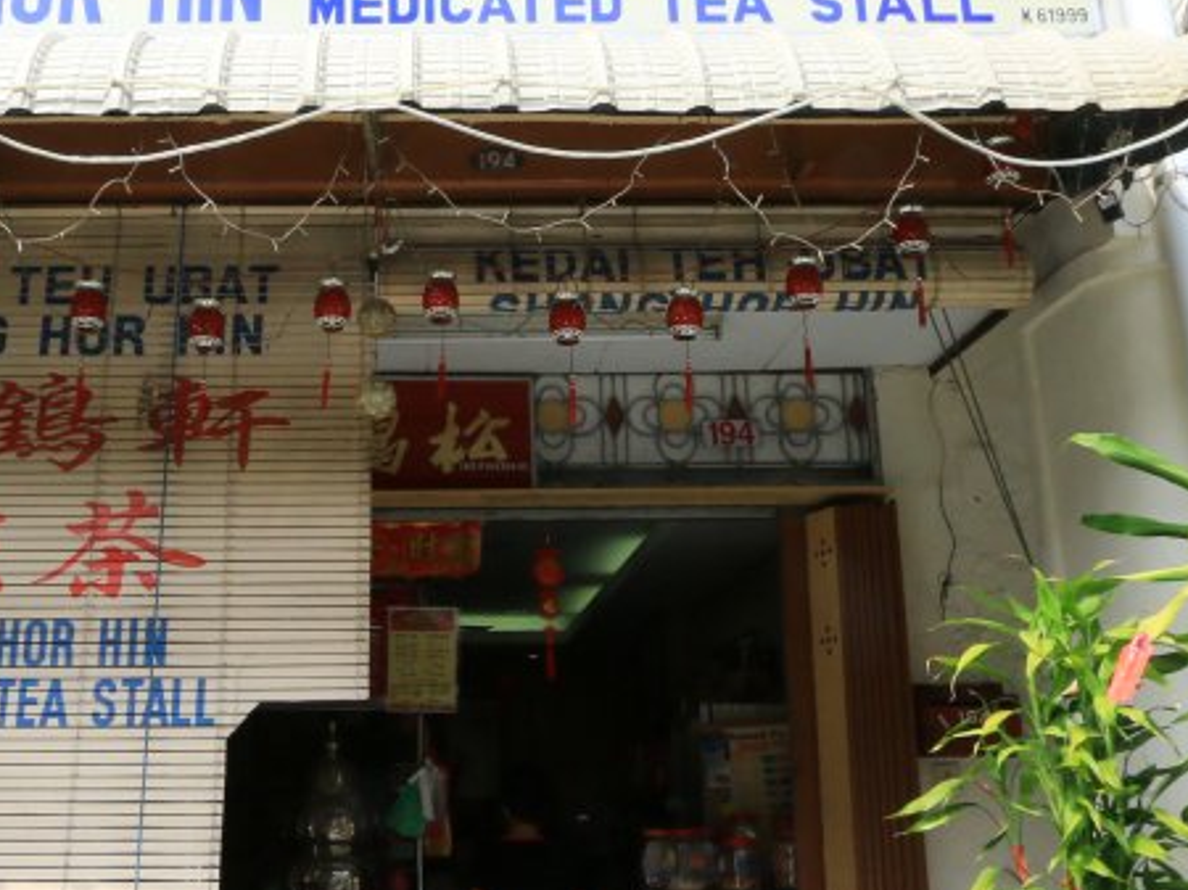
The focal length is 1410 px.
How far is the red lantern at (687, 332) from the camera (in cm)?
461.7
